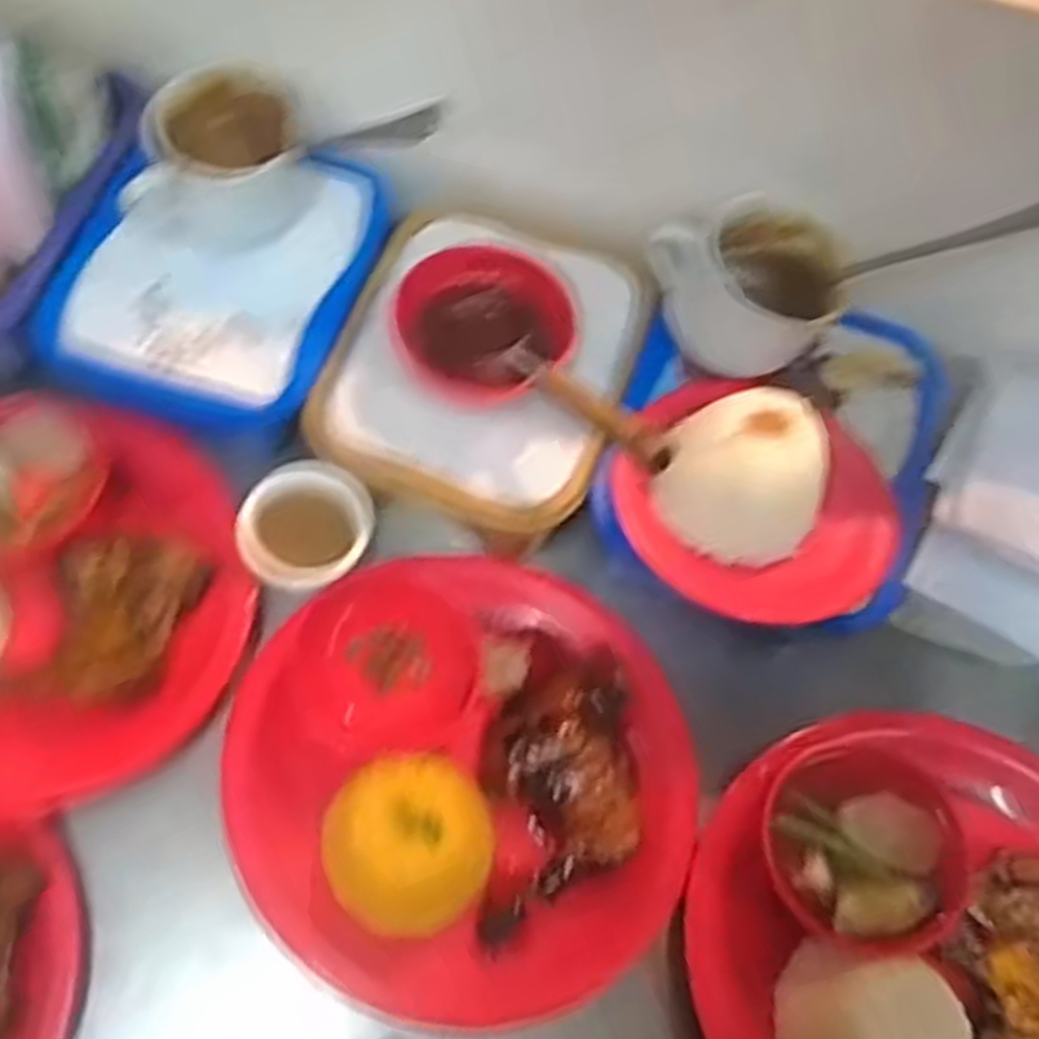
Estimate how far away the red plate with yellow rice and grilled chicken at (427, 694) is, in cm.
54.3
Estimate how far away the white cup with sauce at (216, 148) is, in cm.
60.7
